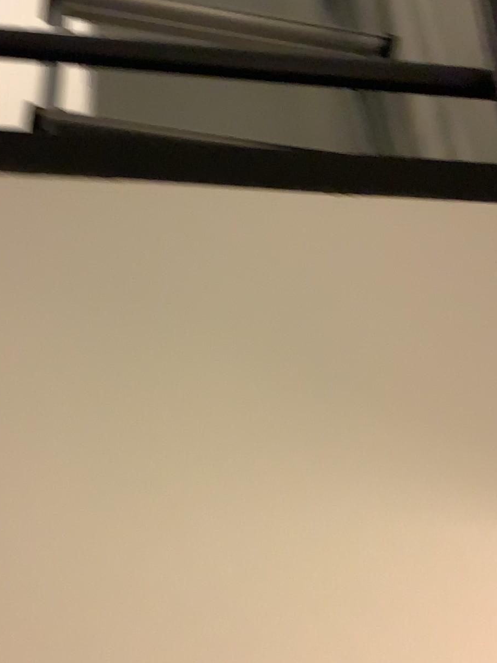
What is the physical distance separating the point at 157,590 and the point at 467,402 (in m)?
0.32

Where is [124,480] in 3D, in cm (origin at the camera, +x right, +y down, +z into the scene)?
(-9, 11, 66)

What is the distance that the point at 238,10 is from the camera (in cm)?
155

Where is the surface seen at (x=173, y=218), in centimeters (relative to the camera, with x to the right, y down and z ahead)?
(-7, -10, 78)

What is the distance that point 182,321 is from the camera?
735 millimetres

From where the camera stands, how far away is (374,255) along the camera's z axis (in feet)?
2.67

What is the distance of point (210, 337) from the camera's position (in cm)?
73

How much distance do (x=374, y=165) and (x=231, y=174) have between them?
151 millimetres

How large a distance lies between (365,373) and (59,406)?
0.85 ft

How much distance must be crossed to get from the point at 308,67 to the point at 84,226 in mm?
356

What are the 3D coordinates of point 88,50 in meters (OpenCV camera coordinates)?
(-0.16, -0.29, 0.91)

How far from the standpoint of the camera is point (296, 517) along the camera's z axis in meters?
0.67

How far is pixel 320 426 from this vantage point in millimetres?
715

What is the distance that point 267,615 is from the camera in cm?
63

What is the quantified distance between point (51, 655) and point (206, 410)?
22 centimetres

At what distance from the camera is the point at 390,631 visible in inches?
25.4

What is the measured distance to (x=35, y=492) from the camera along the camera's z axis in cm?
64

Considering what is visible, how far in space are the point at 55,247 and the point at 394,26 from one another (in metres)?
0.90
